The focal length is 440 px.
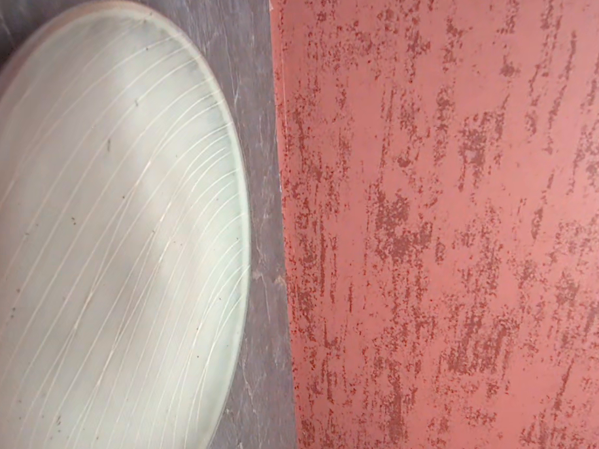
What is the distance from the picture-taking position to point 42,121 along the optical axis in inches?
5.18

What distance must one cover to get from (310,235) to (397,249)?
0.090m

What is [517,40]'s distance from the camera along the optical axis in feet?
1.258

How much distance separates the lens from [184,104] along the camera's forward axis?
216mm

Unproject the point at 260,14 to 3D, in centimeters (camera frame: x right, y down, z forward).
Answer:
(-3.4, -15.1, 36.4)

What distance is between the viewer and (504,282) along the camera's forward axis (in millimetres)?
456

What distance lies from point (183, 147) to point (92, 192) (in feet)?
0.235

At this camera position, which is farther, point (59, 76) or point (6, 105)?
point (59, 76)

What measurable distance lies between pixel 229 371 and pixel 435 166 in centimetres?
26.6

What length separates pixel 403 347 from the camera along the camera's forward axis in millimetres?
513

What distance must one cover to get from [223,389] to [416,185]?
26.8 centimetres

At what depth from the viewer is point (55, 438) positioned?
140mm

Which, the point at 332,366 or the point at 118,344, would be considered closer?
the point at 118,344

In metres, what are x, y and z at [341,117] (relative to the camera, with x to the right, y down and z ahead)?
(0.034, -0.089, 0.435)

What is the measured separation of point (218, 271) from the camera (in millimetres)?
269

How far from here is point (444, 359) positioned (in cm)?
50.6

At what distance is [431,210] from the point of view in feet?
1.462

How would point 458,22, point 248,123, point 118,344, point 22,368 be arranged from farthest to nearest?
point 458,22 → point 248,123 → point 118,344 → point 22,368

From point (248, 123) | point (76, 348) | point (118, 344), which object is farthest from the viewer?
point (248, 123)

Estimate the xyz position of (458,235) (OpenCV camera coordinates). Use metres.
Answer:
(0.144, 0.013, 0.449)

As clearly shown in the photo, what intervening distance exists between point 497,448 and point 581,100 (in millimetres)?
360

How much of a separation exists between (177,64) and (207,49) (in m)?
0.079
